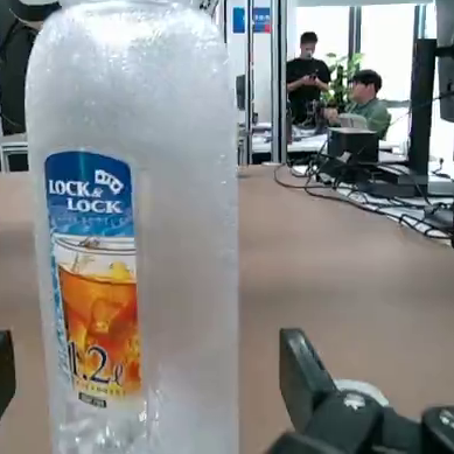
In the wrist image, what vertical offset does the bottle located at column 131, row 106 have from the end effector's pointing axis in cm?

7.8 up

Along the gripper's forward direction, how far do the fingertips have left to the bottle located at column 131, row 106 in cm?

1.1

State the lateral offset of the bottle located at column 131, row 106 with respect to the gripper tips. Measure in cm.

0.7 left

